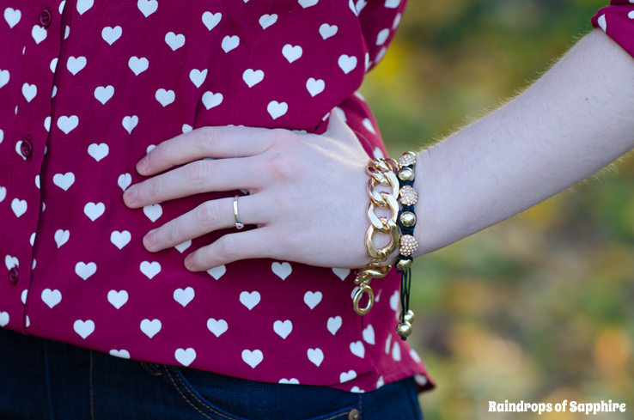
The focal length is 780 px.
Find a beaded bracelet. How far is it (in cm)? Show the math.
Location: (405, 240)
Edges: (404, 339), (407, 152)
Size in the image = sqrt((407 - 404)**2 + (339 - 152)**2) = 187 px
Physical size ~ 12.2 cm
Depth = focal length * physical size / size in the image = 780 * 12.2 / 187 = 50.9 cm
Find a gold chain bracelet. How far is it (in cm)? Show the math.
Location: (378, 226)
Edges: (364, 313), (388, 159)
Size in the image = sqrt((388 - 364)**2 + (313 - 159)**2) = 156 px
Physical size ~ 10.1 cm
Depth = focal length * physical size / size in the image = 780 * 10.1 / 156 = 50.5 cm
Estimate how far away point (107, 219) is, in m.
0.50
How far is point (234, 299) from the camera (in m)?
0.51
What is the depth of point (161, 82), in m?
0.50
